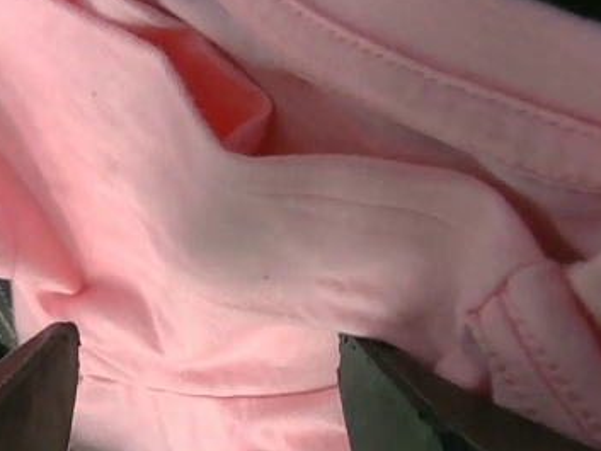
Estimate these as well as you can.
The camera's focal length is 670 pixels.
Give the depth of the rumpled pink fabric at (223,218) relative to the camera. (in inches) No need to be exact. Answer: 5 in, roughly.
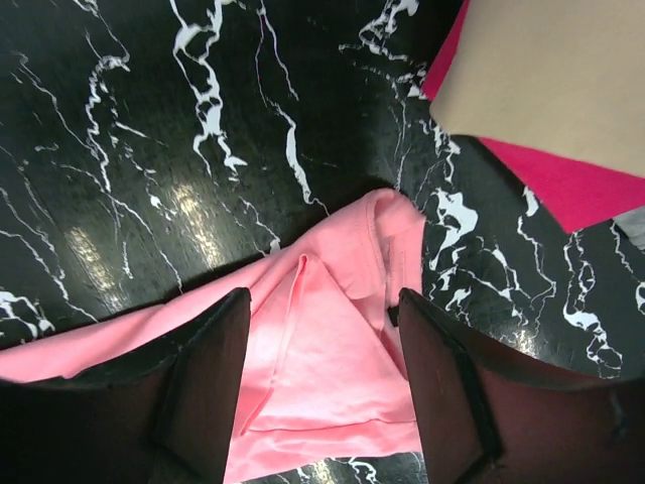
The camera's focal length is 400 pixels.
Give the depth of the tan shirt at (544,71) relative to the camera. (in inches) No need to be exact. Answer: 6 in, roughly.
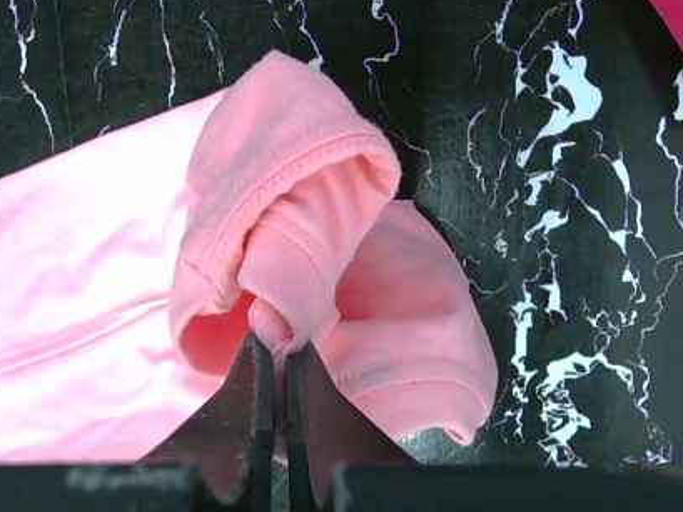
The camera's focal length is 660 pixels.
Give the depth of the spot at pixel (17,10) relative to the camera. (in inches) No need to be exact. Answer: 13 in, roughly.
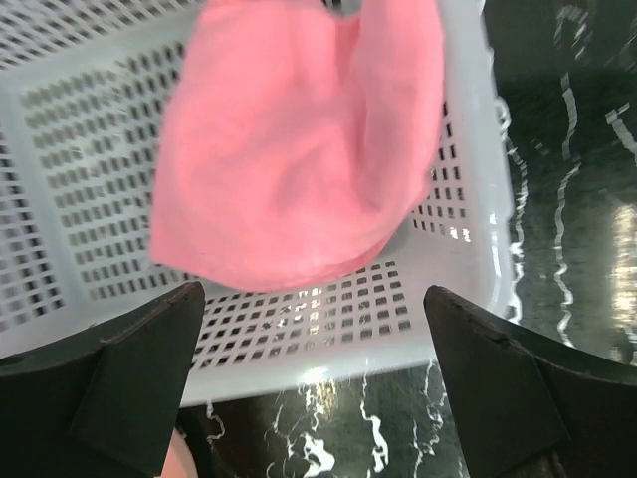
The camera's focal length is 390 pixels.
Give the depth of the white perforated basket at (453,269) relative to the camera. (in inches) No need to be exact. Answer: 8 in, roughly.
